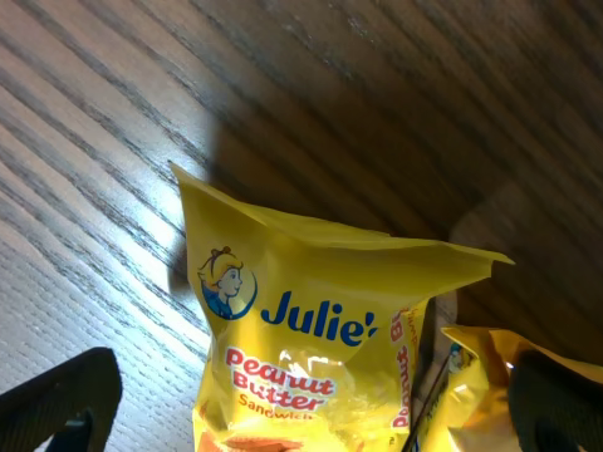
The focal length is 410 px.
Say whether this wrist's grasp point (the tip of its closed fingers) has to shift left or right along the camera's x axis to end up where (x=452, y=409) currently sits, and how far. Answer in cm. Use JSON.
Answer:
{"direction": "right", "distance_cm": 3.6}

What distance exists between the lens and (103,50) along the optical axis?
92 mm

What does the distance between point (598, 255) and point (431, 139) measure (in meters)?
0.050

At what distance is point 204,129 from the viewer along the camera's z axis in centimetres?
9.6

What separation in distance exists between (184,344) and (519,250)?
0.095m

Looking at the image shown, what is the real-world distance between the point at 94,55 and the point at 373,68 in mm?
63

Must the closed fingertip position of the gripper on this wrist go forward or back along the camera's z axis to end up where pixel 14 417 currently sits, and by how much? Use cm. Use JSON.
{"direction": "back", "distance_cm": 3.1}

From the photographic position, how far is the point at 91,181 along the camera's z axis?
104 mm

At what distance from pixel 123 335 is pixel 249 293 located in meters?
0.063

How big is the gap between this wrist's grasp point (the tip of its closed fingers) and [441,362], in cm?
4.1

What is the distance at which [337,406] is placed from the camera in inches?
3.28

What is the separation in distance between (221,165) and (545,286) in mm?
86

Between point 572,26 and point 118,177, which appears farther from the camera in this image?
point 118,177

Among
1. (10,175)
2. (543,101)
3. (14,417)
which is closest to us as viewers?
(14,417)

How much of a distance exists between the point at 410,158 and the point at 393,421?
2.39 inches

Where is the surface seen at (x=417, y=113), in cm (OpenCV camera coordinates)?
(2.6, -2.5, 8.9)

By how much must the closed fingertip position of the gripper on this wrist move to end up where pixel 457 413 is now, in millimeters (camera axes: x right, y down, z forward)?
(36, 11, 2)

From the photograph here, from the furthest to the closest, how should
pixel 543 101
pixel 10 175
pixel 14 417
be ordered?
pixel 10 175, pixel 543 101, pixel 14 417

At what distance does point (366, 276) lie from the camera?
0.077 m

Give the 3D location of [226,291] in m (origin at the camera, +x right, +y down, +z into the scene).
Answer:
(-0.015, 0.013, 0.081)

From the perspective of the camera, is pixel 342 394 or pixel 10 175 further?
pixel 10 175

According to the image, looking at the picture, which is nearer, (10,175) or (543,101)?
(543,101)

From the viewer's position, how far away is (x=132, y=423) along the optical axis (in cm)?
13.4

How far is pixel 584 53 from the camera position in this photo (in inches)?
3.18

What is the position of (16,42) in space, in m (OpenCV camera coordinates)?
(-0.065, -0.042, 0.094)

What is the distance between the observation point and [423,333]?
0.109m

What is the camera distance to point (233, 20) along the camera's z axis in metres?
0.087
